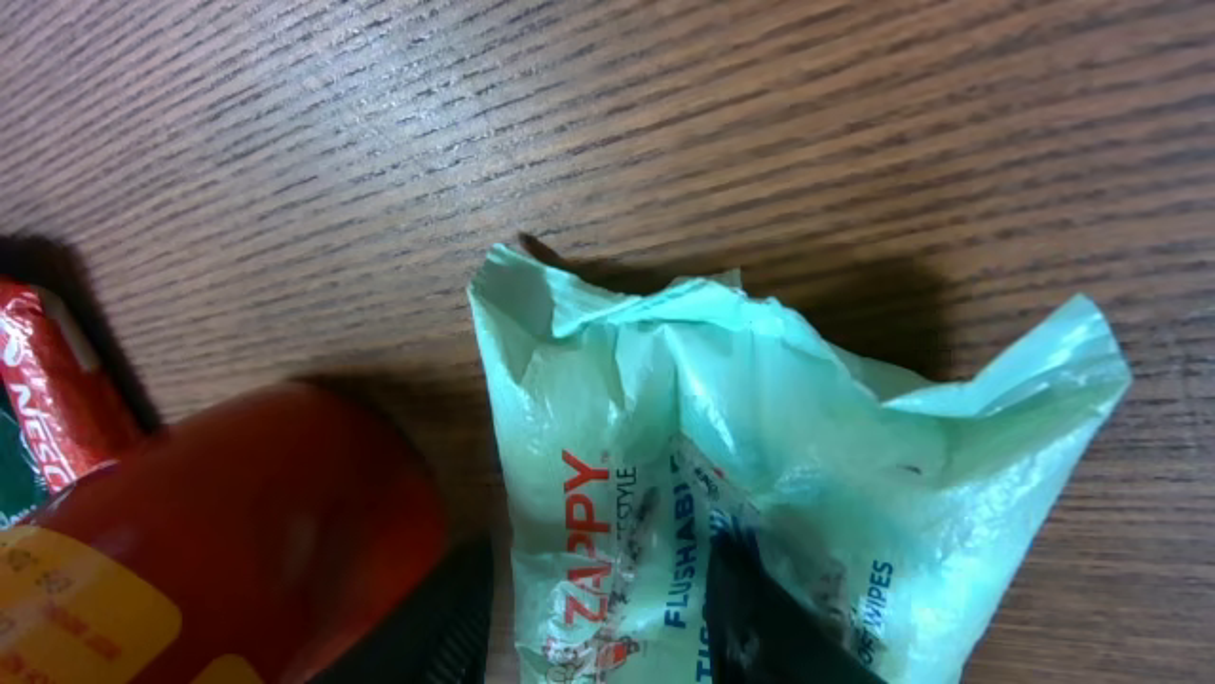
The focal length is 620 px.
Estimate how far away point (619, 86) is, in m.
0.080
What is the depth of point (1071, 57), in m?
0.063
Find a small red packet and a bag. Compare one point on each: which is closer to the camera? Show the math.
Small red packet: pixel (73, 417), depth ≈ 14.5 cm
Bag: pixel (693, 424), depth ≈ 8.2 cm
Comparison: 8.2 < 14.5
Closer: bag
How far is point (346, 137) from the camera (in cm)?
9.8
